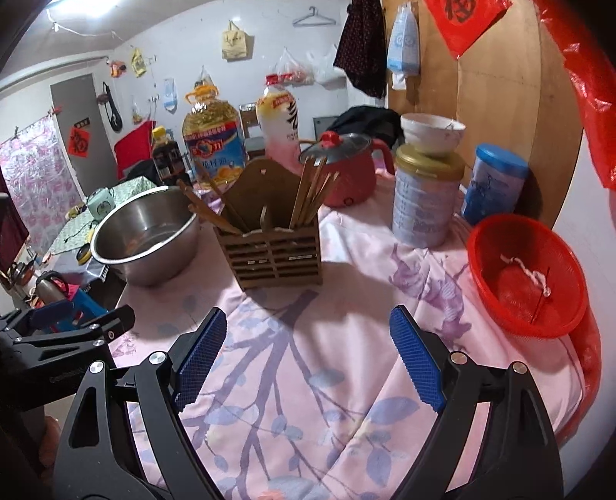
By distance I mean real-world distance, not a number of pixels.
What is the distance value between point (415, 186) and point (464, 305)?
0.693 ft

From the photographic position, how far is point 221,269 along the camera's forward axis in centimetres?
43.7

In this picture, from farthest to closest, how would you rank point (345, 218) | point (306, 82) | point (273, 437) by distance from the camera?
1. point (306, 82)
2. point (345, 218)
3. point (273, 437)

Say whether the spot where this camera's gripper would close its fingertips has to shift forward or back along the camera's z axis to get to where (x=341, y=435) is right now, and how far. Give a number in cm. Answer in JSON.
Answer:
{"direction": "forward", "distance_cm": 7.8}

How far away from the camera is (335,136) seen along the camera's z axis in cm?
47.1

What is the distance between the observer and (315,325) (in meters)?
0.331

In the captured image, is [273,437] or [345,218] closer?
[273,437]

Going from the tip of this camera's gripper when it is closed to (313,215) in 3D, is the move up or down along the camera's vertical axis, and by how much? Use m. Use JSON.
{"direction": "up", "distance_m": 0.076}

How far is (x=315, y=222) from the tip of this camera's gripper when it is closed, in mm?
192

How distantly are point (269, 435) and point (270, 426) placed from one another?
12mm

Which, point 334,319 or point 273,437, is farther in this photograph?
point 334,319

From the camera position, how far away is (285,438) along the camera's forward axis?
21.0 centimetres

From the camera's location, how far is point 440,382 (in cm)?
6.6

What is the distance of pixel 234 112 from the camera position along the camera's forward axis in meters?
0.543

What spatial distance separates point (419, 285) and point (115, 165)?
3.339 meters

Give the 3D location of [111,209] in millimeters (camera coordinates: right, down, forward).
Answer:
(-1440, -271, 1267)

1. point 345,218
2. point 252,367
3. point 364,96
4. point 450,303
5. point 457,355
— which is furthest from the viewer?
point 364,96

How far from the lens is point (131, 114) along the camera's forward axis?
1.953m

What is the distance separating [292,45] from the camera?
1736 mm

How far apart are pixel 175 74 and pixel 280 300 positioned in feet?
9.224

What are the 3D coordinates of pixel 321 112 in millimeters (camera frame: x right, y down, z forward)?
(141, -1451, 2271)

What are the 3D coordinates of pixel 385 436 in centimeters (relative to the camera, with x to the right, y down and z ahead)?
(9.0, 22.0, 19.8)

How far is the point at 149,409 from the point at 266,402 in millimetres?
245

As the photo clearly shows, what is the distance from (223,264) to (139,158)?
2.579 metres

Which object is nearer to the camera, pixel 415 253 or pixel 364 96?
pixel 415 253

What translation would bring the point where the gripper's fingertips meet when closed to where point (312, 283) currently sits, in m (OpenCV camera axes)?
(0.005, 0.025, 0.260)

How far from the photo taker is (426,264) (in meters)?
0.391
